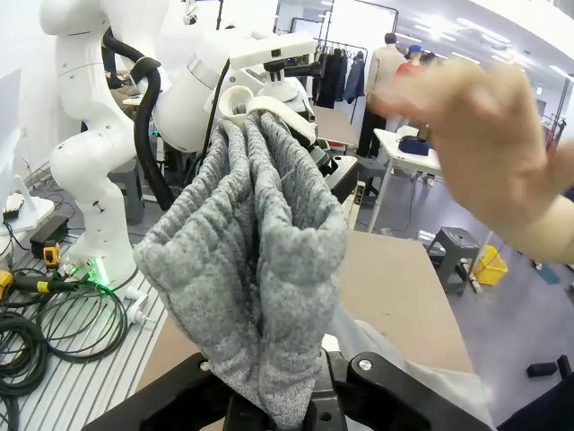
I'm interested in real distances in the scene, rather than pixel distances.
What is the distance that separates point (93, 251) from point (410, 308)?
2.466 feet

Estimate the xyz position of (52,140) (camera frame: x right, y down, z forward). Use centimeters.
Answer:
(-248.8, -88.8, 273.7)

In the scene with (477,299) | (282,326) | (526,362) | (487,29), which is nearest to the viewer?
(282,326)

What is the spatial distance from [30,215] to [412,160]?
5.798 ft

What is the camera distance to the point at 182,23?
2244mm

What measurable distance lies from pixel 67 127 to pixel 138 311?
10.966 ft

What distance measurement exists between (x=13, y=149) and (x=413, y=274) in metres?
1.198

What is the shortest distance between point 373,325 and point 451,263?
1620 mm

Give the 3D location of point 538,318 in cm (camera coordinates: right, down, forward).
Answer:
(196.7, 73.4, 192.3)

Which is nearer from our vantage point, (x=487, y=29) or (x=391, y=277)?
(x=391, y=277)

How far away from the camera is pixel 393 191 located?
3.449 meters

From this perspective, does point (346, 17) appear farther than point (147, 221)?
Yes

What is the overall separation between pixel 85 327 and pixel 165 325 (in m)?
0.285

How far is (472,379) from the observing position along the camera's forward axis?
0.489 meters

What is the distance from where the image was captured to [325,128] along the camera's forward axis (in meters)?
2.315

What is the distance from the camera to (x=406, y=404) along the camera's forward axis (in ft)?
0.274

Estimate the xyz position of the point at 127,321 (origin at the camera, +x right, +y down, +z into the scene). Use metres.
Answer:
(-0.372, 0.225, 0.675)

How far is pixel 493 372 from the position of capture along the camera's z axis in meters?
1.496

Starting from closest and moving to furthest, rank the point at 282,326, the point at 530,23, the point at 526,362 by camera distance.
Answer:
the point at 282,326, the point at 526,362, the point at 530,23

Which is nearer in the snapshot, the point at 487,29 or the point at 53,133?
the point at 53,133

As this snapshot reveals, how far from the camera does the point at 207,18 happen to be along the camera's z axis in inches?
85.06

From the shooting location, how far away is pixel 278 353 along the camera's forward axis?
0.258 feet

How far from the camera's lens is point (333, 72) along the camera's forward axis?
3.753 meters
